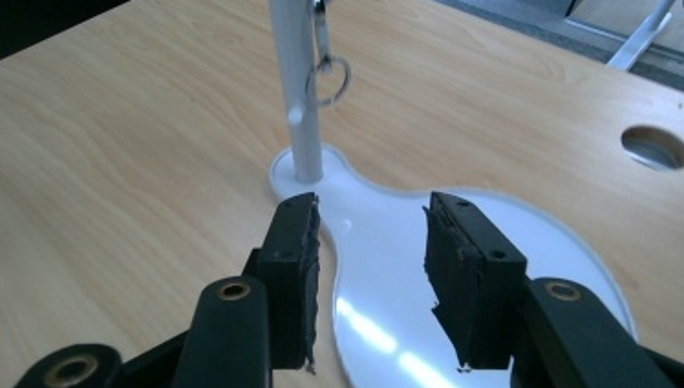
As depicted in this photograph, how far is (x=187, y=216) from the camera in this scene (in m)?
0.288

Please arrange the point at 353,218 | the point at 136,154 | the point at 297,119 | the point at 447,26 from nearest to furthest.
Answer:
the point at 297,119 → the point at 353,218 → the point at 136,154 → the point at 447,26

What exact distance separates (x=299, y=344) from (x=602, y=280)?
235 mm

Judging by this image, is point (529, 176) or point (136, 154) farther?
point (136, 154)

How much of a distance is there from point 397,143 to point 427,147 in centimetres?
2.4

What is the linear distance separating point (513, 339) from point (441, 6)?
45.9cm

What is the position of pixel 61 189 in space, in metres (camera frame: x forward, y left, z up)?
(0.306, 0.219, 0.004)

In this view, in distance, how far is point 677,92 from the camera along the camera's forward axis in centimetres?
36.0

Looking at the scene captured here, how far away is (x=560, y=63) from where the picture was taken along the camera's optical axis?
389 mm

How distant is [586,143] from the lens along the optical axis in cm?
32.5

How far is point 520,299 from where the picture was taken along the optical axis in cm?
7.2

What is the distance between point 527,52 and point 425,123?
154 millimetres

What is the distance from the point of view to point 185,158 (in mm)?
322

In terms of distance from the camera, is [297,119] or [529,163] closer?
[297,119]

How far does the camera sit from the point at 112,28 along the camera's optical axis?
44.4 centimetres

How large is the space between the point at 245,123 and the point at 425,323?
0.729 ft

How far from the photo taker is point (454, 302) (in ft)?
0.272

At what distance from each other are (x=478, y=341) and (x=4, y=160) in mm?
400

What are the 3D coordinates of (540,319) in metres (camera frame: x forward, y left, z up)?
(0.063, -0.032, -0.020)

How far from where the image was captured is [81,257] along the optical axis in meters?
0.270

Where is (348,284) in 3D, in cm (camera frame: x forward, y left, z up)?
(24.1, -0.4, -5.5)

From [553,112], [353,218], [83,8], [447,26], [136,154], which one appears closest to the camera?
[353,218]

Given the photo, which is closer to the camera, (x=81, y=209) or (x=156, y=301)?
(x=156, y=301)
